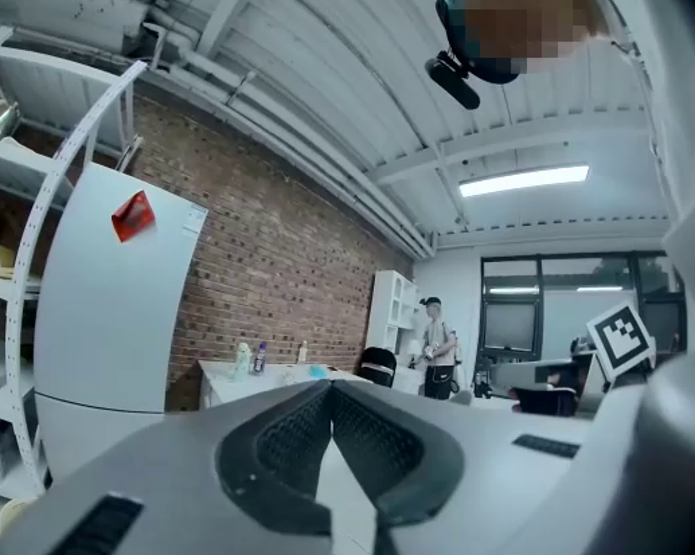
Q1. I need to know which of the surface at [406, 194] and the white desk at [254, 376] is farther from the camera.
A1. Looking at the surface at [406, 194] and the white desk at [254, 376], the one further back is the surface at [406, 194].

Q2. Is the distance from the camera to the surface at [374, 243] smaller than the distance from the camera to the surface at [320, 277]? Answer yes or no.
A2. no

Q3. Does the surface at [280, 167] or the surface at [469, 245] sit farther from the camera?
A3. Comparing the surface at [469, 245] and the surface at [280, 167], the more distant object is the surface at [469, 245].

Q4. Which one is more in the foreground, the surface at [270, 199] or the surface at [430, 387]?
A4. Comparing how far the surface at [270, 199] and the surface at [430, 387] are from the camera, the nearer is the surface at [270, 199].

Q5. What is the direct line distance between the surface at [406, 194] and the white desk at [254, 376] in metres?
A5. The direct distance between the surface at [406, 194] and the white desk at [254, 376] works out to 2.59 m.

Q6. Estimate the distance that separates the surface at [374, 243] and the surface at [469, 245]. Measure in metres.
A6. The 3D distance between the surface at [374, 243] and the surface at [469, 245] comes to 1.67 m.

